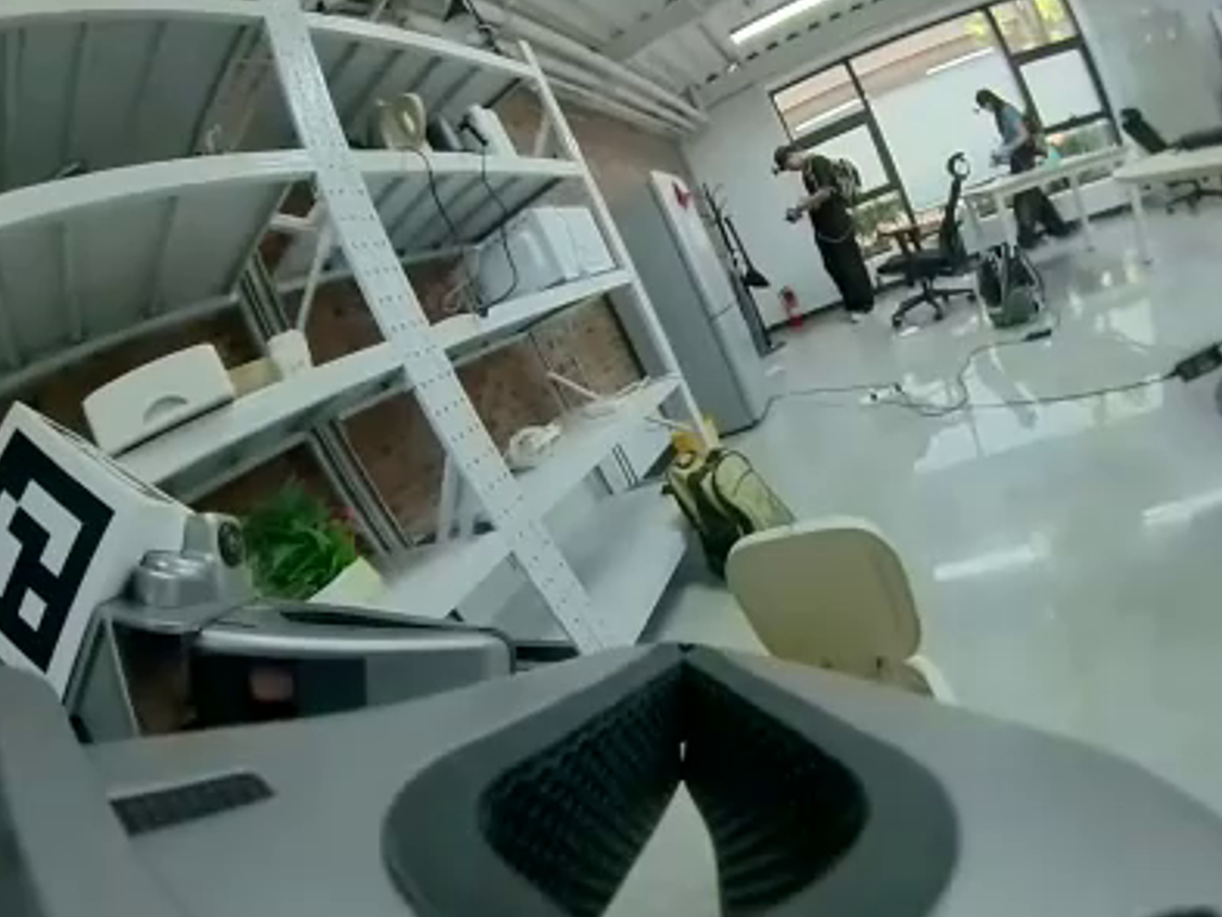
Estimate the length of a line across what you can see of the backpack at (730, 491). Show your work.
Real size: about 26.4 cm
Endpoints: (691, 521), (758, 470)
Apparent size = sqrt((758 - 691)^2 + (521 - 470)^2) = 84 px
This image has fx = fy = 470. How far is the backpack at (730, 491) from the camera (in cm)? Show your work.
Depth = focal length * real size / apparent size = 470 * 26.4 / 84 = 147.7 cm
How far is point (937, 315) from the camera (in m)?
2.998
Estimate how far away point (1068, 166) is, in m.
2.092
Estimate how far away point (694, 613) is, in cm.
135.5
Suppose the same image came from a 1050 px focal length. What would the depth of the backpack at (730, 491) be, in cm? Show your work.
Depth = focal length * real size / apparent size = 1050 * 26.4 / 84 = 330.0 cm
